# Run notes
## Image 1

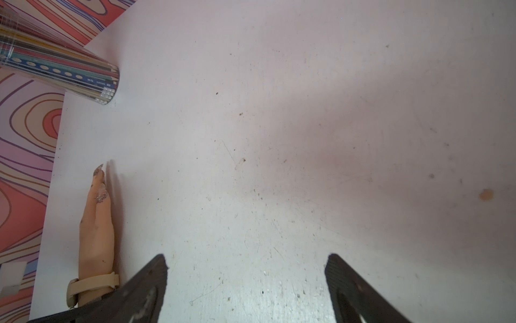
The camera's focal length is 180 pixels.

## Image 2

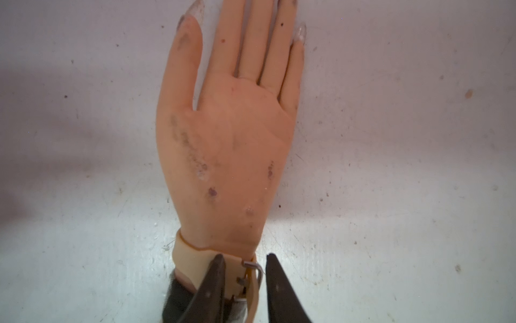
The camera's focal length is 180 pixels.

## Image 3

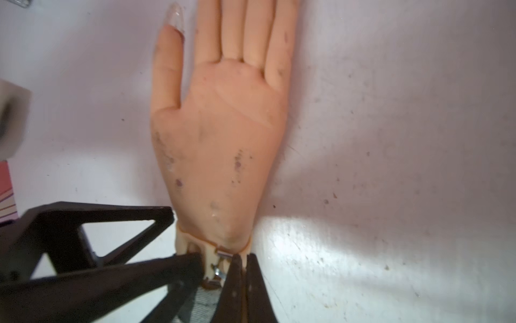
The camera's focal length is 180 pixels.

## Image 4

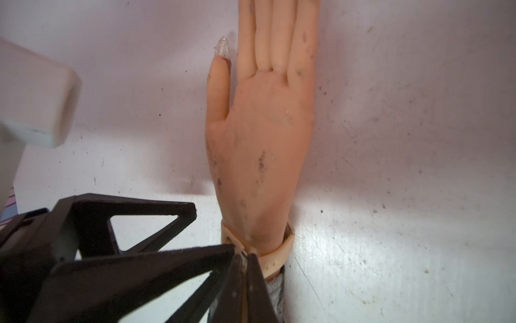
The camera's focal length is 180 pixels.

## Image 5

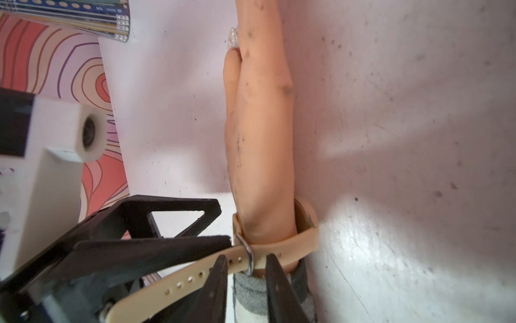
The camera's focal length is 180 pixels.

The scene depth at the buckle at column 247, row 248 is 10.6 centimetres.
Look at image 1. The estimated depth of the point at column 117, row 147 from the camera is 33.8 centimetres.
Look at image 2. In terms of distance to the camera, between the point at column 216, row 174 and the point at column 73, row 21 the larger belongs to the point at column 73, row 21.
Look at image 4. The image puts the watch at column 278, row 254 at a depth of 12.3 centimetres.
